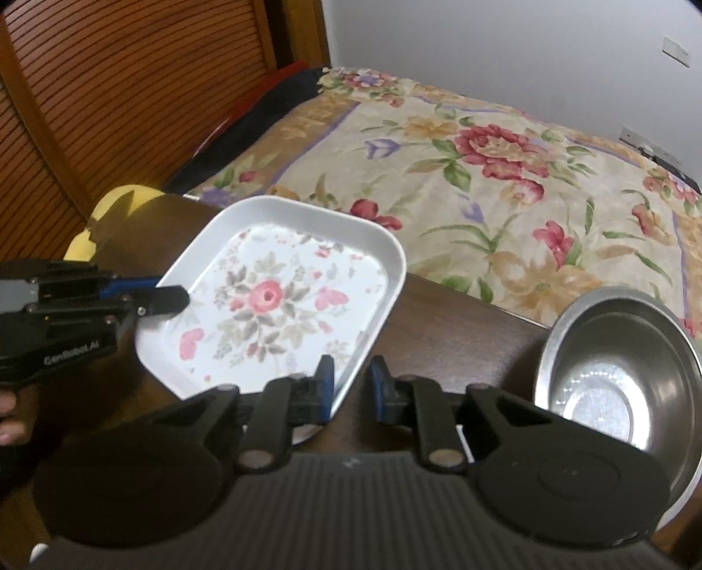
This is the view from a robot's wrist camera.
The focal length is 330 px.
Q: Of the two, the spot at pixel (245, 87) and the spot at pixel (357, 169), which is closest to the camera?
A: the spot at pixel (357, 169)
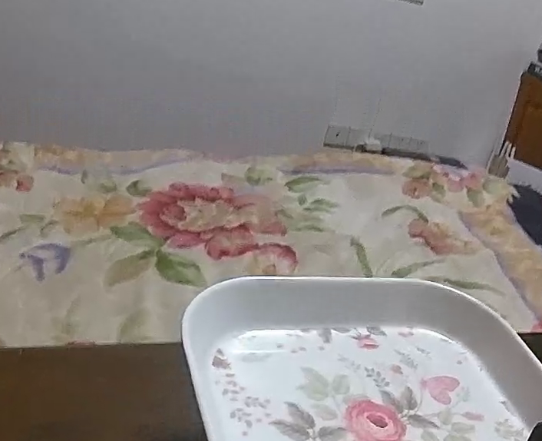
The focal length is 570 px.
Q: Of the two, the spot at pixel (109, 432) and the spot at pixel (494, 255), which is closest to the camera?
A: the spot at pixel (109, 432)
